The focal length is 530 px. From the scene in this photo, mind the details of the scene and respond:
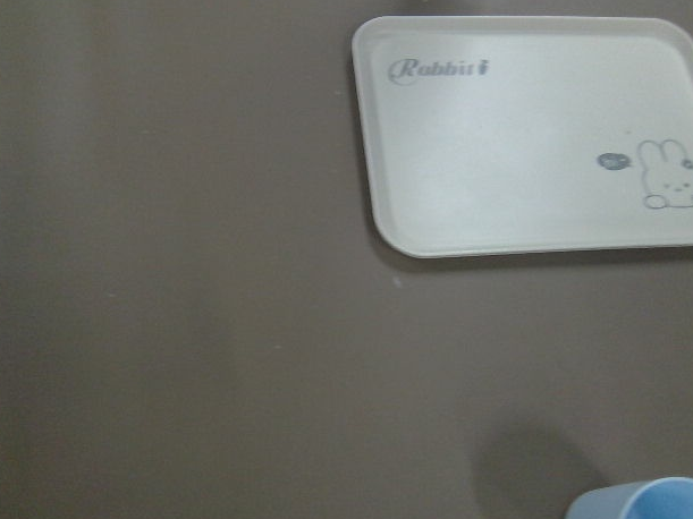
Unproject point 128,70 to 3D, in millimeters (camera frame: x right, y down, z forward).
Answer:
(-174, -151, 422)

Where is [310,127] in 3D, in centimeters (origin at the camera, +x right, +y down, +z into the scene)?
(-2.9, -10.5, 41.9)

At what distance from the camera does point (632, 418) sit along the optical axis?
35.9cm

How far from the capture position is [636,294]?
395 millimetres

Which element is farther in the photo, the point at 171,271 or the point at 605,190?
the point at 605,190

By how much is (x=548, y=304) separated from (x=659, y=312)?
0.086 metres

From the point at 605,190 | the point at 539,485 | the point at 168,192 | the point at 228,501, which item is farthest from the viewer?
the point at 605,190

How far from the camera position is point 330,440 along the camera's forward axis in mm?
335

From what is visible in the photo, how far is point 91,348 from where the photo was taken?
341mm

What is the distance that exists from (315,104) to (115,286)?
0.679ft

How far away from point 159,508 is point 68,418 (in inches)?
3.12

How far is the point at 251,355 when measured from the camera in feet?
1.146

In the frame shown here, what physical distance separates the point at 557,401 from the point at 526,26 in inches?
13.10

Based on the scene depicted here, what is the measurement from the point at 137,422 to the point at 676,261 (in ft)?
1.336

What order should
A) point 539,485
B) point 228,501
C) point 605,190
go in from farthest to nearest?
point 605,190, point 539,485, point 228,501

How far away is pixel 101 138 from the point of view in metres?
0.398

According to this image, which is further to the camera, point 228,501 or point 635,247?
point 635,247

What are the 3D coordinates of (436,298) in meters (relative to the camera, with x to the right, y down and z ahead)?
(0.064, 0.028, 0.377)

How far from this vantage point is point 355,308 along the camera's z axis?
368 mm

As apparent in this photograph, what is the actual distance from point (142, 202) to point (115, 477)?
0.185 meters

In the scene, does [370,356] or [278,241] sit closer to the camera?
[370,356]

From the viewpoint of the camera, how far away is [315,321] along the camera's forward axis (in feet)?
1.189

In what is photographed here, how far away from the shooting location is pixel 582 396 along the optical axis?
36.2cm
